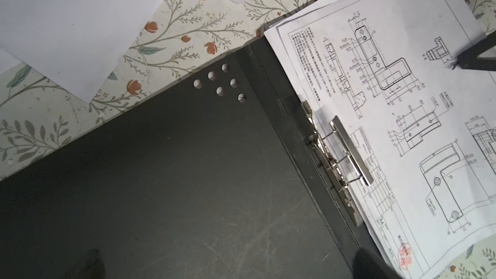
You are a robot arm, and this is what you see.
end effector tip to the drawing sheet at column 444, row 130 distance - 0.332 m
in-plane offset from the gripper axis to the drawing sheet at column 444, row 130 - 0.260 m right, 0.058 m down
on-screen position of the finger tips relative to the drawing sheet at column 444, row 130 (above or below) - below
